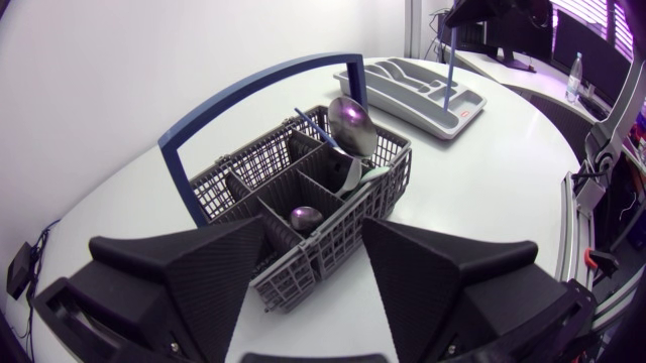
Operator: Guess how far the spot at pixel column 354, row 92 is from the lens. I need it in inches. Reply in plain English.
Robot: 10.0 inches.
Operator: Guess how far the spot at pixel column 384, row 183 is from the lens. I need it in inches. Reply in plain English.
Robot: 8.7 inches.
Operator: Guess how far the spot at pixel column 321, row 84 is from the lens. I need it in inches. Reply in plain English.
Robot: 27.3 inches.
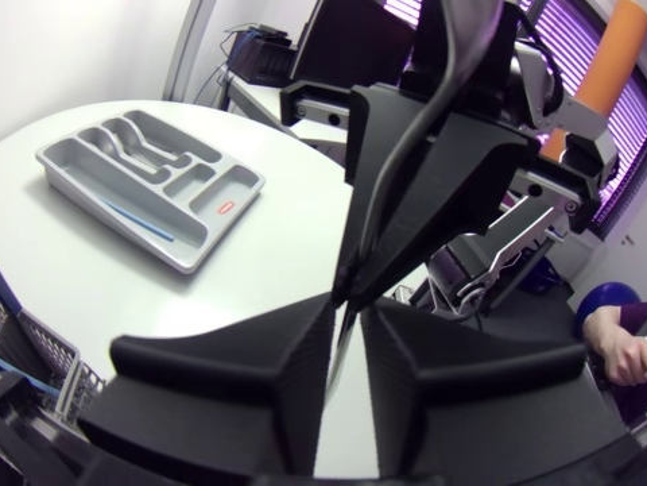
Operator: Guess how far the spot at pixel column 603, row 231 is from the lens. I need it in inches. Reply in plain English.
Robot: 91.6 inches.
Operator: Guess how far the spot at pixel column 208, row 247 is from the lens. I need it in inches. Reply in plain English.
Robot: 15.3 inches.
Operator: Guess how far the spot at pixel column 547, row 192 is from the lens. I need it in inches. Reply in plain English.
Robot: 4.1 inches.
